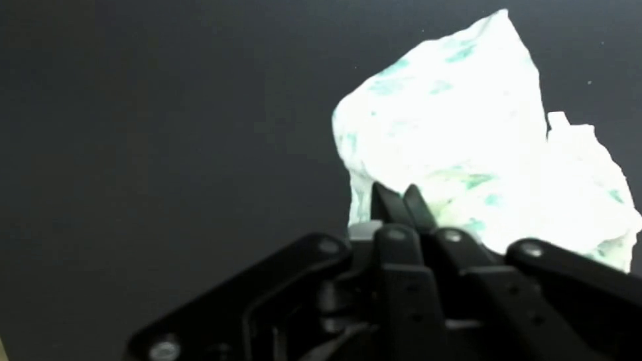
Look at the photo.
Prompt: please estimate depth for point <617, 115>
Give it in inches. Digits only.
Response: 15.5

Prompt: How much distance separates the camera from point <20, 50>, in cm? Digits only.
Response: 52.2

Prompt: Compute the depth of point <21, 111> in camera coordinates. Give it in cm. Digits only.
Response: 54.6

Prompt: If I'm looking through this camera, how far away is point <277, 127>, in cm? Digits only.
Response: 47.1

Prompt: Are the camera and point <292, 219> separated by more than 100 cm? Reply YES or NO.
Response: NO

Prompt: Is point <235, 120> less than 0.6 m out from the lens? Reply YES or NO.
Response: YES

